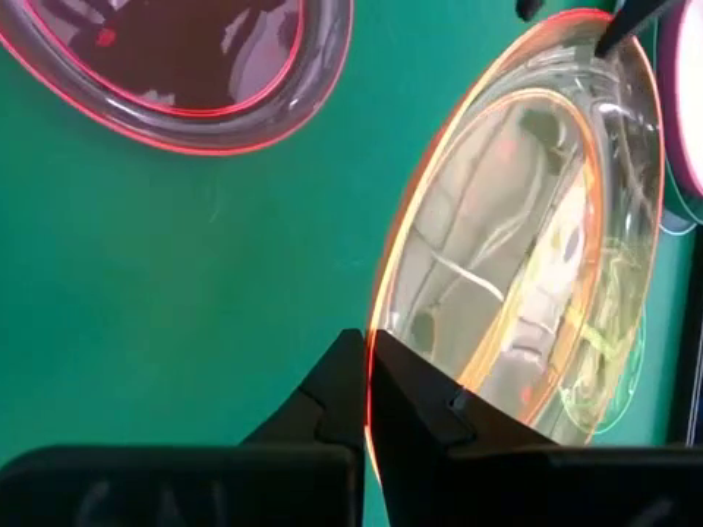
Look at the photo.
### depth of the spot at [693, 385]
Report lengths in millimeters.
522

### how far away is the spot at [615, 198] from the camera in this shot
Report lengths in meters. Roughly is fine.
0.19

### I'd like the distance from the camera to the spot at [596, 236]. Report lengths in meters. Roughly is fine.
0.19

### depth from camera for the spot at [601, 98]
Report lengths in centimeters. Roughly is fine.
17

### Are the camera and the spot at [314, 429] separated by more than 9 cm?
no

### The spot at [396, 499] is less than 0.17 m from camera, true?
yes

